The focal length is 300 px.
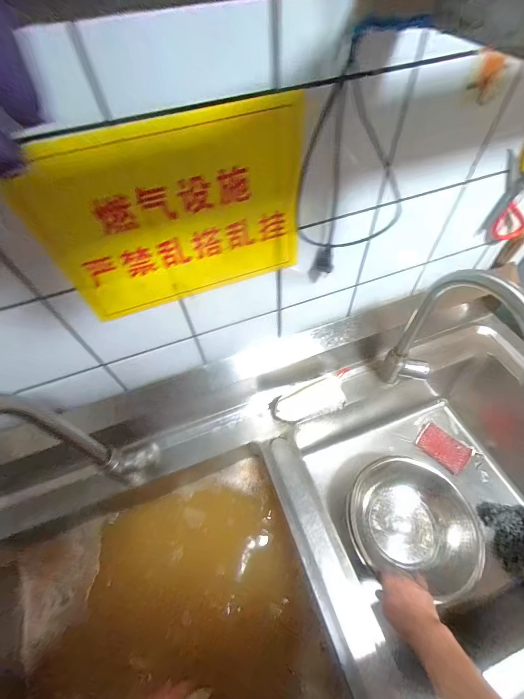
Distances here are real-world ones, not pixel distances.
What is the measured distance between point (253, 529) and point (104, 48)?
2.293ft

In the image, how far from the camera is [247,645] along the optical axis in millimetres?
508

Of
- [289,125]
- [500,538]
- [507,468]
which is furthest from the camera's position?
[507,468]

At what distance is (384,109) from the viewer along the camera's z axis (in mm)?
327

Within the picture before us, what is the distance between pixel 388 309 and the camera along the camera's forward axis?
60.7 centimetres

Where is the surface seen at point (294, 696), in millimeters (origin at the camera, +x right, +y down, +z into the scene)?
(51, 545, 475)

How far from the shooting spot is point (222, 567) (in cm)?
57.4

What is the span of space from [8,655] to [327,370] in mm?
720

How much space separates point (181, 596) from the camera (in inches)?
21.86

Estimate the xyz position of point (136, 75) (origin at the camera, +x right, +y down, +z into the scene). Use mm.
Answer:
(-103, -226, 249)

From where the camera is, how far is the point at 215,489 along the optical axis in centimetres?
64.0

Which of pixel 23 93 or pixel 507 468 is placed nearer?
pixel 23 93

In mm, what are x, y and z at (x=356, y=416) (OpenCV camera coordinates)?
(246, 175, 786)

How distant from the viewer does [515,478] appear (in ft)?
2.366

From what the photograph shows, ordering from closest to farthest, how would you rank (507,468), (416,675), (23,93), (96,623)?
(23,93), (416,675), (96,623), (507,468)

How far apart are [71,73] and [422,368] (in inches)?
25.38

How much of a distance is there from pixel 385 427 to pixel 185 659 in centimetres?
63.7

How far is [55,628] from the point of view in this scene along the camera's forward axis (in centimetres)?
51.9

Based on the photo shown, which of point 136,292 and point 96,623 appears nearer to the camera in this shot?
point 136,292

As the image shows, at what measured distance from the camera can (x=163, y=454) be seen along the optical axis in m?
0.578

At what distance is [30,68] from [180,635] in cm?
74.8

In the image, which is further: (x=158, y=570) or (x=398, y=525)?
(x=398, y=525)

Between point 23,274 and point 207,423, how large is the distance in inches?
15.21
